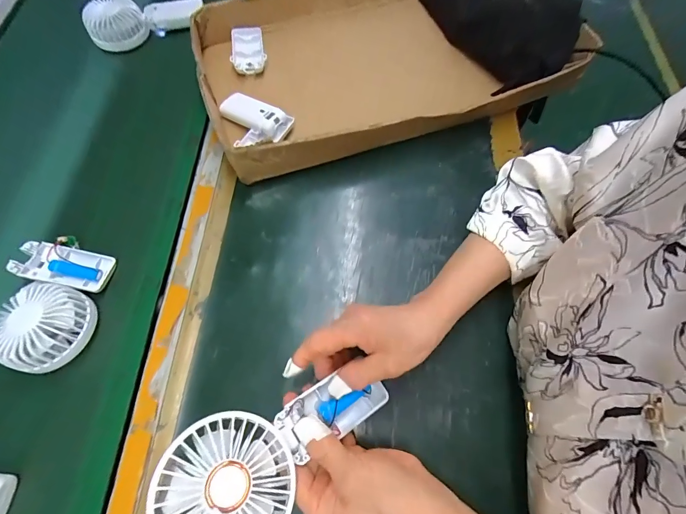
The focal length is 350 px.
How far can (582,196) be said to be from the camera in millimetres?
283

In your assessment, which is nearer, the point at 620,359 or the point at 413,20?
the point at 620,359

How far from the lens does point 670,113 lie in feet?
0.782

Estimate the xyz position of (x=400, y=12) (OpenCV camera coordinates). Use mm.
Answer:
(106, -449, 635)

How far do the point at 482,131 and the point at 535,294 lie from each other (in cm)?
27.6

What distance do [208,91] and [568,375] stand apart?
1.685 feet

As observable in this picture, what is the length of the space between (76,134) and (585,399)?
69.1cm

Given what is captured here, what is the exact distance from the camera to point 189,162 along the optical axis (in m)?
0.547

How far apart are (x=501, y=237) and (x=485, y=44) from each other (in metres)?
0.384

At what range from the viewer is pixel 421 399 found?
1.121 ft

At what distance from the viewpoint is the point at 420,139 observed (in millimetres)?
464

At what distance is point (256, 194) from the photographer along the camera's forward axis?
0.436 metres

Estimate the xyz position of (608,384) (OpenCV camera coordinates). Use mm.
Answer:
(175, 84, 228)

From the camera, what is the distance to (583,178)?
10.95 inches

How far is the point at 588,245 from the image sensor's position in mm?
255

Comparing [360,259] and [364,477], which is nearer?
[364,477]

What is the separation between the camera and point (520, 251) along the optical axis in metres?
0.324

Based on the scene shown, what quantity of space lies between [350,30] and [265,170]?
435 mm

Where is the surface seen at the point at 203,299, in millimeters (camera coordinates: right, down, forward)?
(-154, 47, 382)

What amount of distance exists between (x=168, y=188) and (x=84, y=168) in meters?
0.119

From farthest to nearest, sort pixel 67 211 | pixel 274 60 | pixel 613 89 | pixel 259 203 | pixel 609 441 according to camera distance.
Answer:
pixel 274 60
pixel 613 89
pixel 67 211
pixel 259 203
pixel 609 441

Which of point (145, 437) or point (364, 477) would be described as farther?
point (145, 437)

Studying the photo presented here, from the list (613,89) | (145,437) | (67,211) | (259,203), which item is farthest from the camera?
(613,89)
